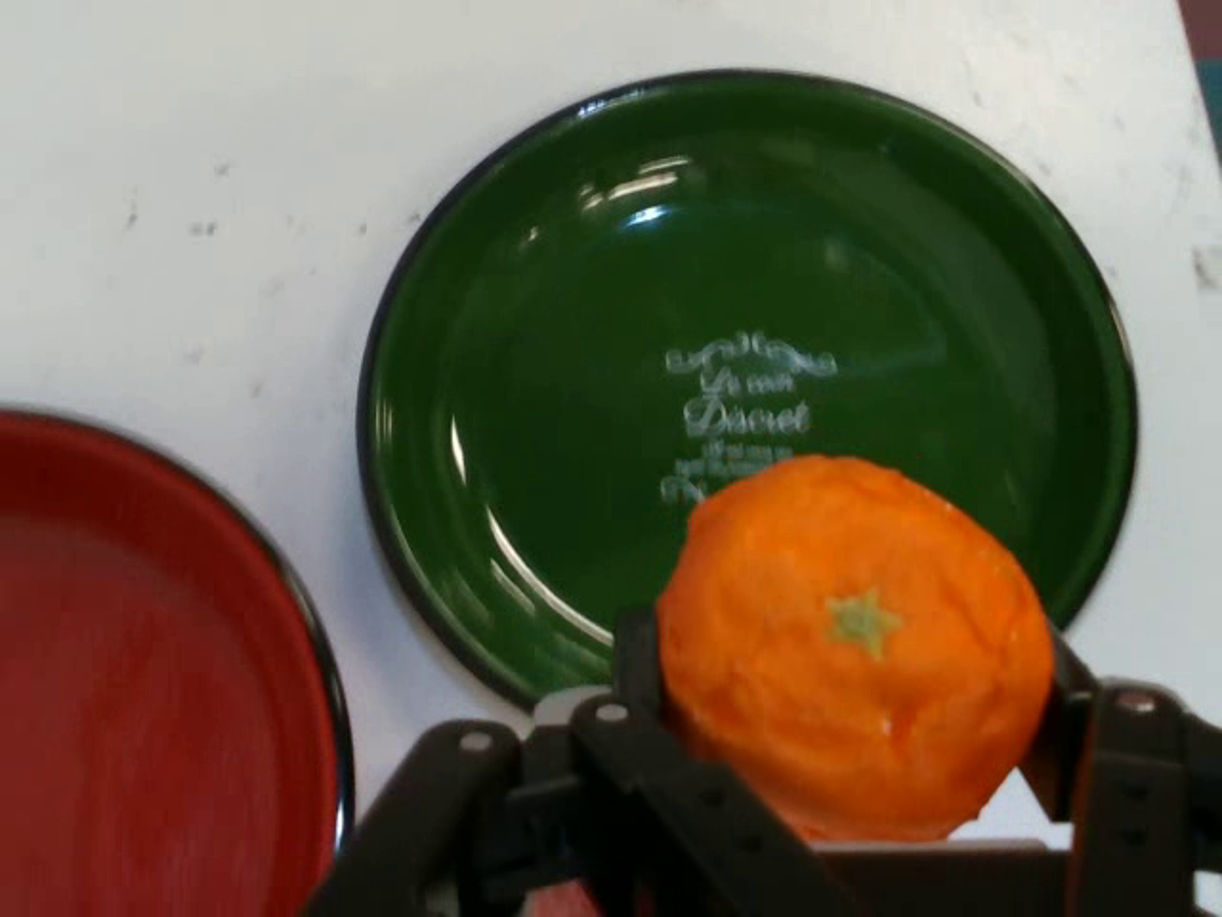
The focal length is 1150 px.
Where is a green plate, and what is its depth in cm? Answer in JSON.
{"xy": [707, 277], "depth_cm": 38.2}
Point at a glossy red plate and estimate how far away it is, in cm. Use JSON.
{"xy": [176, 763], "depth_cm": 33.3}
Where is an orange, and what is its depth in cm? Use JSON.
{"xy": [854, 639], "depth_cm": 14.6}
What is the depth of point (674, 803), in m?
0.11
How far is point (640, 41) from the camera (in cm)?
41.9
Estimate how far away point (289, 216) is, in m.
0.40
